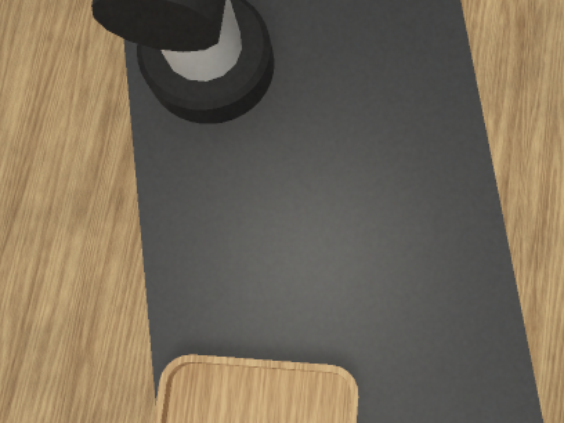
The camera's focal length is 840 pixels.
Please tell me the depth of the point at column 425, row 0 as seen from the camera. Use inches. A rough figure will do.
23
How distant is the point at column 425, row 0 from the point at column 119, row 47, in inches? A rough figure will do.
8
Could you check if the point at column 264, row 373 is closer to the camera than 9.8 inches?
No
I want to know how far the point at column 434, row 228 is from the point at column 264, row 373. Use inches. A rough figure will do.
6
